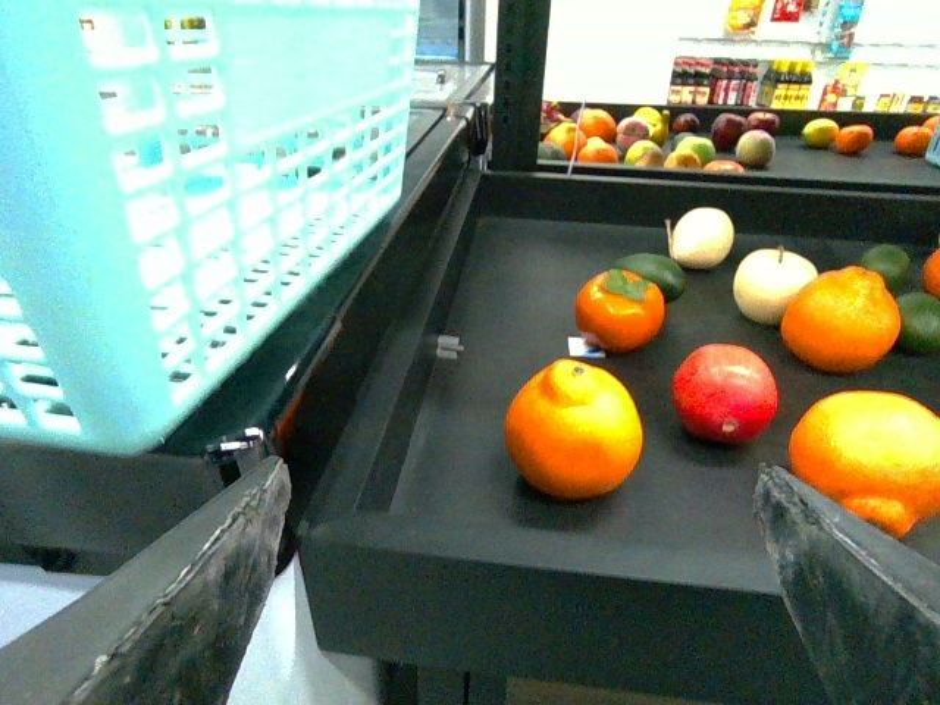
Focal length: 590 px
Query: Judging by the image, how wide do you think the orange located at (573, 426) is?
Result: approximately 9.6 cm
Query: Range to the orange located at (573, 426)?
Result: approximately 39.1 cm
